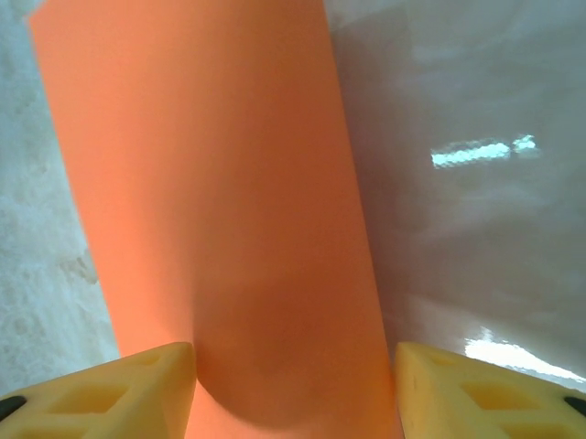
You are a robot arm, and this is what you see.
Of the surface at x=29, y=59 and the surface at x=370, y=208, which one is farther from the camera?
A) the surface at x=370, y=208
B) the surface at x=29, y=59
B
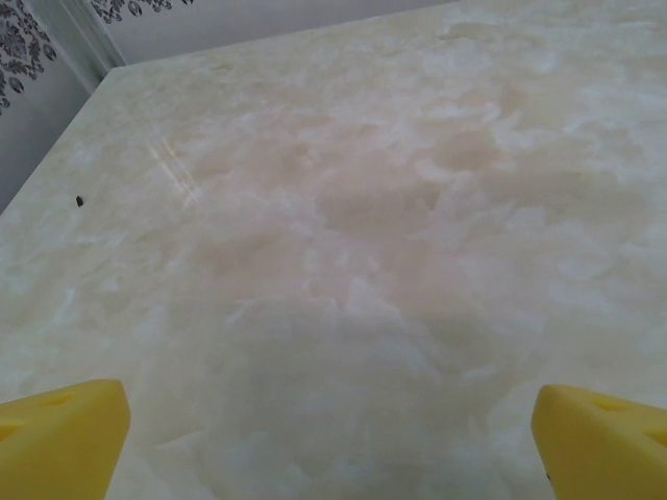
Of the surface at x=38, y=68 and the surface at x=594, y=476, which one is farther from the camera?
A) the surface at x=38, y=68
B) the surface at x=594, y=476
A
